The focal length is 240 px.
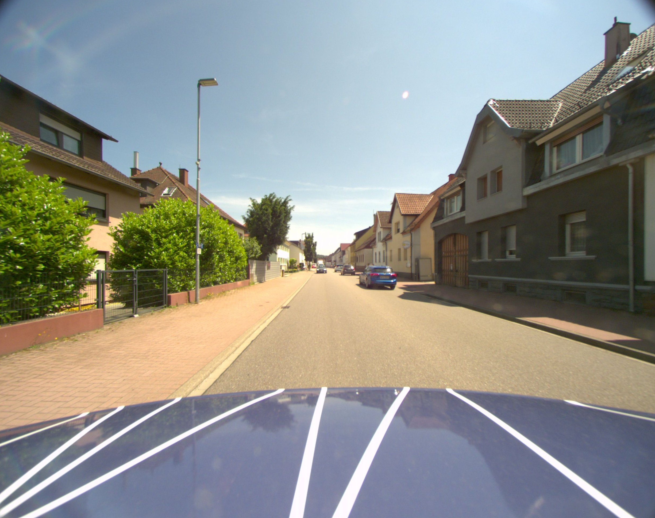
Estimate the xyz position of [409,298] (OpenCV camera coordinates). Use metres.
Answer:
(4.03, 1.95, 11.93)

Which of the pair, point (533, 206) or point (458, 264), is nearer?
point (533, 206)

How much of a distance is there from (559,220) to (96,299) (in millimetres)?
14127

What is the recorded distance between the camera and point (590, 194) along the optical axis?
789 cm

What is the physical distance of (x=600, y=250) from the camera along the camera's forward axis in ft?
24.8

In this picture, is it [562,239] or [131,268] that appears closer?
[131,268]

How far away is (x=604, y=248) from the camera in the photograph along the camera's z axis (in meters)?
7.47

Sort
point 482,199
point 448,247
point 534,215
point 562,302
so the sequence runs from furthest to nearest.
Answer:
point 448,247 → point 482,199 → point 534,215 → point 562,302

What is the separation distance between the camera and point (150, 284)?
7.76 meters

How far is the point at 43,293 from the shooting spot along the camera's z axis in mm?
4440

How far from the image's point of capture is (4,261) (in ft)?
12.5

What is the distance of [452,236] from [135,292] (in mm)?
17203

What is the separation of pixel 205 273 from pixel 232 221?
15.9 metres

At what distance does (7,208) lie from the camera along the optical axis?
393 cm

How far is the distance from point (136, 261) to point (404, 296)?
1146cm

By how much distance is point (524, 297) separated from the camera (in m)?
10.3

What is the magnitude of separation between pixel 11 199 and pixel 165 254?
405 centimetres

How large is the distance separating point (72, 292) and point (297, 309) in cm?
587

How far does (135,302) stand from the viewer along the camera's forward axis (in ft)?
25.5

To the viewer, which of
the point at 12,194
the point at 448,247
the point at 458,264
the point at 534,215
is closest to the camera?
the point at 12,194

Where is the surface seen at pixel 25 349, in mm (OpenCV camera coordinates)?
(-5063, 1518, 3969)

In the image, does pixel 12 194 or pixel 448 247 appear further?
pixel 448 247

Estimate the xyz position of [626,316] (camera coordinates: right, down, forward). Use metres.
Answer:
(8.41, 1.63, 6.91)
